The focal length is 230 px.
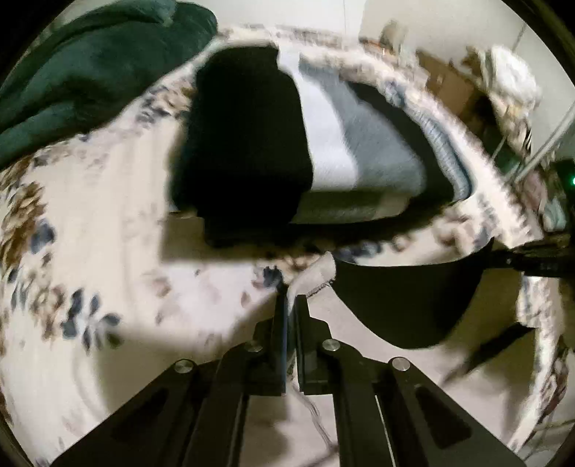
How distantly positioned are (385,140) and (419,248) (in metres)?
0.136

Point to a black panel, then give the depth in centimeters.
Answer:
[404,301], 18.7 centimeters

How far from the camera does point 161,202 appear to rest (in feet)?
0.669

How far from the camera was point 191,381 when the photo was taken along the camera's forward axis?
0.184 feet

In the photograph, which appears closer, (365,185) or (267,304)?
(365,185)

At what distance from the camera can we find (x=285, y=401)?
13.9 centimetres

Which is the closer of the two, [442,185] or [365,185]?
[365,185]

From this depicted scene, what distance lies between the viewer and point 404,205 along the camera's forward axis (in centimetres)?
17.2

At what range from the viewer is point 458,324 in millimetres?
177

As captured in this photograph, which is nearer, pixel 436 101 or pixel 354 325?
pixel 354 325

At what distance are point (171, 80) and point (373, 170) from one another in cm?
45.4

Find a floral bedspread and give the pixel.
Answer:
[85, 221]

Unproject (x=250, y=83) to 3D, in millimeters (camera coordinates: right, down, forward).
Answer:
(-29, -115, 143)

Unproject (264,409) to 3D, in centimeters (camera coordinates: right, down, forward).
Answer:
(-1.8, 13.6, 13.3)

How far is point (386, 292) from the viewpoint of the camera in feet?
0.624

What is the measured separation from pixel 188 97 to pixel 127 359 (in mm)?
388

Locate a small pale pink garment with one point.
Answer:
[315,275]

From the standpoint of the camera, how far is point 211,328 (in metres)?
0.160

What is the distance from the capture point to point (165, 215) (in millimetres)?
198

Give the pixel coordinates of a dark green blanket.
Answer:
[81,67]

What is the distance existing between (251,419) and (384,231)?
22.4 centimetres
